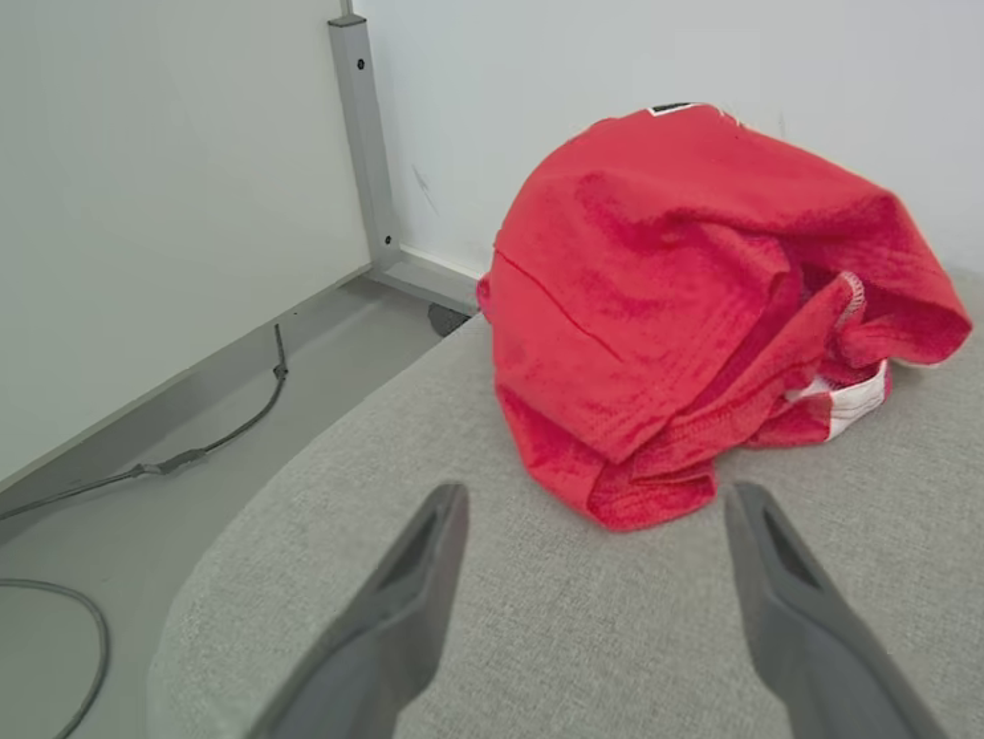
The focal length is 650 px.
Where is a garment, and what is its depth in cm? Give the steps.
Pixel: (711, 288)
Endpoints: (497, 396), (883, 190)
Size in pixels = √((883 - 497)² + (396 - 190)²) = 438 px
Actual size ≈ 18.1 cm
Distance = focal length × actual size / size in pixels = 650 × 18.1 / 438 = 26.9 cm
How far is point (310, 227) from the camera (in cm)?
81.1
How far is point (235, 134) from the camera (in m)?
0.680
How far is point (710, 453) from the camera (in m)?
0.254
